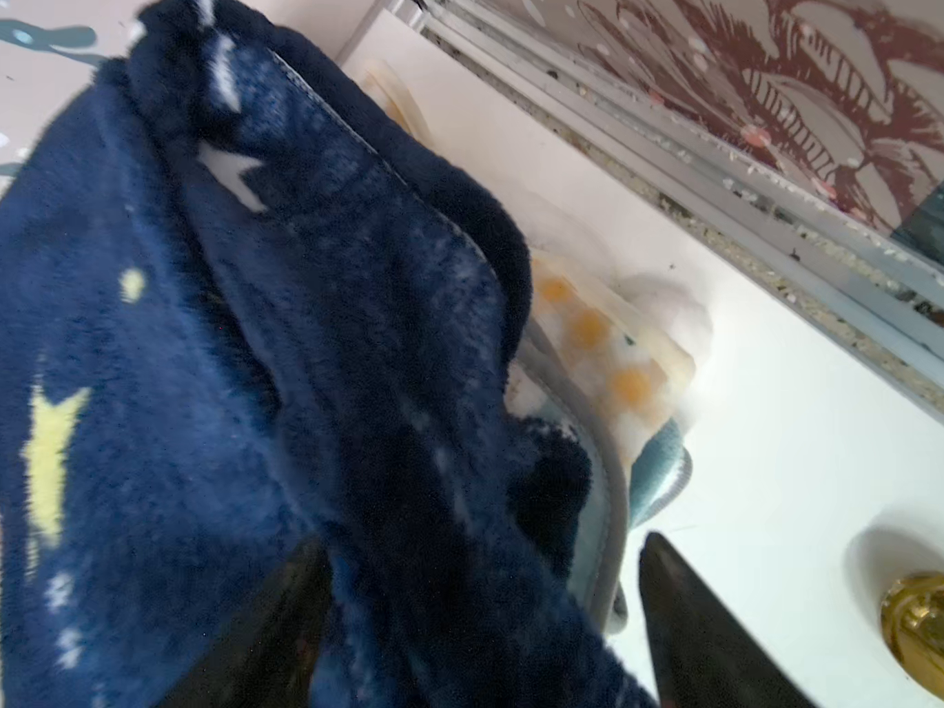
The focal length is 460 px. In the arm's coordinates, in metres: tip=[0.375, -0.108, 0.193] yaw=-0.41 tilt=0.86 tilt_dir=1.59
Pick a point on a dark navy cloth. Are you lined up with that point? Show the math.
Dark navy cloth: at (236, 350)
Spot straight below the gripper: (570, 514)
Error right in the picture ≈ -0.078 m
Error up in the picture ≈ 0.045 m
Picture right, in the arm's axes = (cos(yaw), sin(yaw)) = (cos(-0.41), sin(-0.41)) = (0.917, -0.399)
Picture up, in the arm's axes = (-sin(yaw), cos(yaw)) = (0.399, 0.917)
Move = error right × picture right + error up × picture up = -0.078 × (0.917, -0.399) + 0.045 × (0.399, 0.917) = (-0.054, 0.072) m
Goal = tip + move = (0.375, -0.108) + (-0.054, 0.072) = (0.321, -0.036) m
Distance to move = √((-0.054)² + 0.072²) = 0.090 m
Lined up (within 0.02 m)? 0.090 ≥ 0.02, so no
